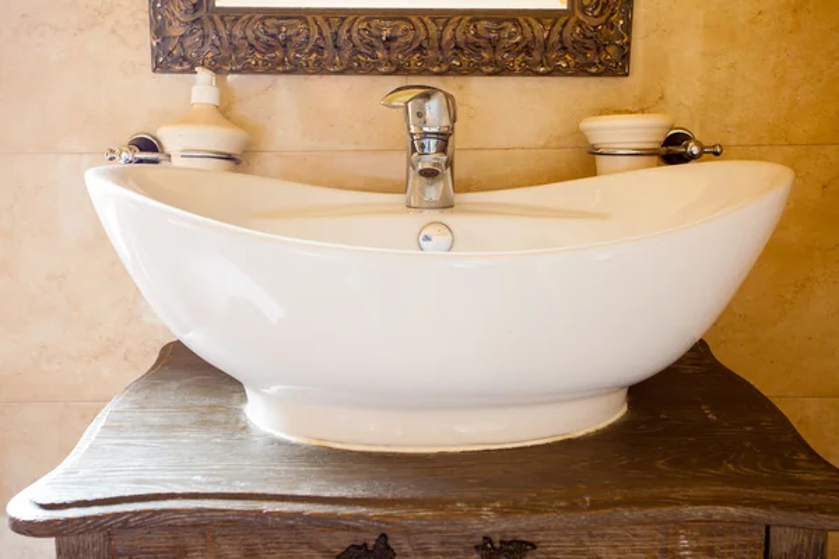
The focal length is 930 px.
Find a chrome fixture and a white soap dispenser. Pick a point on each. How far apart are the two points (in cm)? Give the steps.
Chrome fixture: at (155, 153), depth: about 102.0 cm
White soap dispenser: at (204, 132), depth: about 96.8 cm
Gap across the image: about 6.7 cm
Depth gap = 102.0 - 96.8 = 5.2 cm
Distance = sqrt(gap across the image^2 + depth gap^2) = sqrt(6.7^2 + 5.2^2) = 8.5 cm
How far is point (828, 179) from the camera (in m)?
1.080
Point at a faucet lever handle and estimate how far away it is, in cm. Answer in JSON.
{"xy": [424, 108], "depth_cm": 90.3}
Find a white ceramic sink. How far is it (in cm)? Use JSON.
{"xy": [439, 313], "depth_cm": 61.7}
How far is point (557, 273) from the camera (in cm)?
61.5
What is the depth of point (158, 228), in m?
0.634
